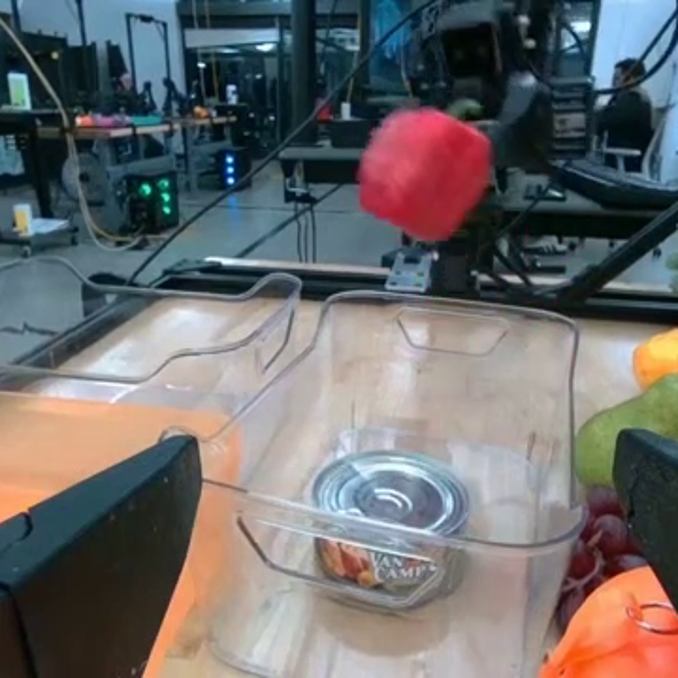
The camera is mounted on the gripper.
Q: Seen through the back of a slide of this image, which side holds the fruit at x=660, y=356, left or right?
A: Left
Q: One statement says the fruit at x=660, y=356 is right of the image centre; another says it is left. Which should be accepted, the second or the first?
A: The first
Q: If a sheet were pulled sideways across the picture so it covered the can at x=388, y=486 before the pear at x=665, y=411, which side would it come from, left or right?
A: Left
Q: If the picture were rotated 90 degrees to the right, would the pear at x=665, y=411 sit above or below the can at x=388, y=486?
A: Below
